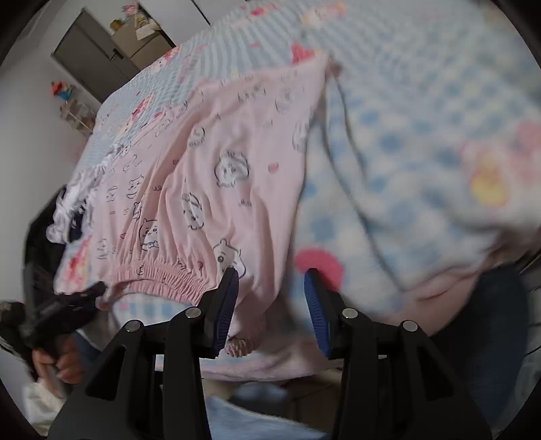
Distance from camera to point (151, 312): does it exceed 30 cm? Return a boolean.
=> false
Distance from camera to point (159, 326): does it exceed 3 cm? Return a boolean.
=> true
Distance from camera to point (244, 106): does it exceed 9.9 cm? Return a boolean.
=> true
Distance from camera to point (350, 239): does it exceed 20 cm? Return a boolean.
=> false
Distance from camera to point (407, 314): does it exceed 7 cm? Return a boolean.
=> true
